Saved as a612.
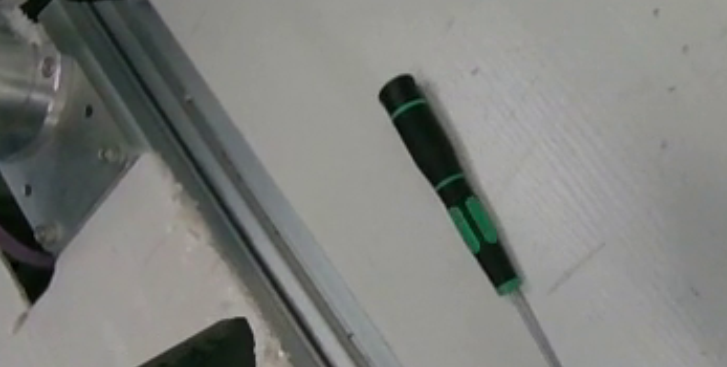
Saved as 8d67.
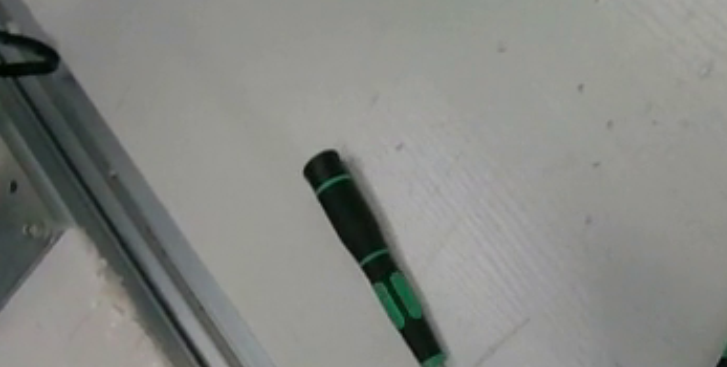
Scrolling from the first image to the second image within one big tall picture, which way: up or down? up
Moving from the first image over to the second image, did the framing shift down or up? up
